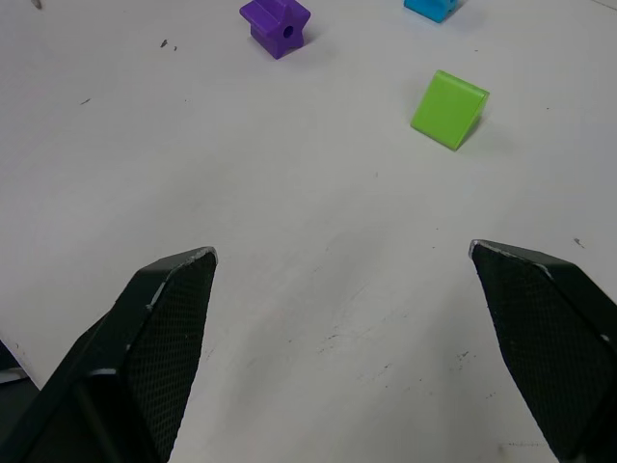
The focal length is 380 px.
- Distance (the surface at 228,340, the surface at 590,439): 4.7 inches.
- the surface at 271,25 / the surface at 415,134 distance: 4.1 inches.
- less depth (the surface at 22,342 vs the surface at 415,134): The surface at 22,342.
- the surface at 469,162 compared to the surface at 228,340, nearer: The surface at 228,340.
